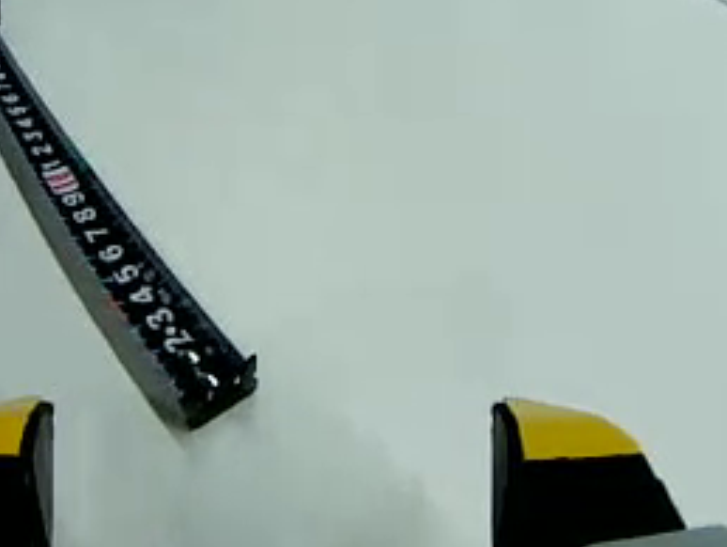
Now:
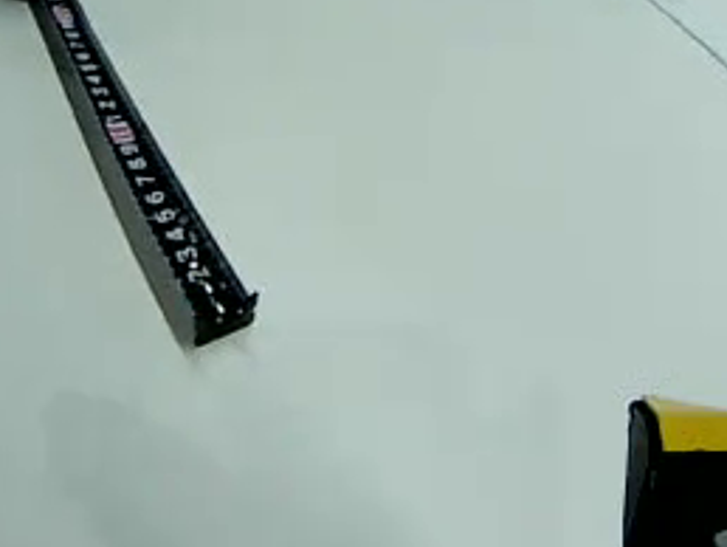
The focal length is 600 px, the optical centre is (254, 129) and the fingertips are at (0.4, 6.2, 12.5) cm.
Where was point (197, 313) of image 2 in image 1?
[183, 391]
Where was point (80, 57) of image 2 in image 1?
[7, 100]
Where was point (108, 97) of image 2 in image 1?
[43, 140]
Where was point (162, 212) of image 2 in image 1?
[121, 270]
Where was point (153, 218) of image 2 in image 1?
[112, 279]
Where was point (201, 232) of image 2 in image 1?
[173, 288]
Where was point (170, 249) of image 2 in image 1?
[138, 315]
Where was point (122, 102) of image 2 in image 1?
[60, 145]
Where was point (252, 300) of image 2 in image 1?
[250, 364]
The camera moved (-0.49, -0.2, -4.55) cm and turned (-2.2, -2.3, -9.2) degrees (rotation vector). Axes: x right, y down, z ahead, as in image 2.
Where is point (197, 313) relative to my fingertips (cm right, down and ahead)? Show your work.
Match in image 1: (183, 391)
Lens distortion: too large to triangulate
Depth by eye ≈ 20.3 cm
Right of the camera ≈ -2.0 cm
Down from the camera ≈ 6.5 cm
From the fingertips = (right, down, depth) - fingertips = (-2.0, 6.5, 20.3) - (0.4, 6.2, 12.5) = (-2.4, 0.3, 7.8) cm
Would the fingertips close on that exact spot? no
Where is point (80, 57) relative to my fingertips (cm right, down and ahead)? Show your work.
Match in image 1: (7, 100)
Lens distortion: too large to triangulate
Depth by eye ≈ 29.5 cm
Right of the camera ≈ -8.9 cm
Down from the camera ≈ -3.6 cm
From the fingertips = (right, down, depth) - fingertips = (-8.9, -3.6, 29.5) - (0.4, 6.2, 12.5) = (-9.3, -9.8, 17.0) cm
Would the fingertips close on that exact spot? no
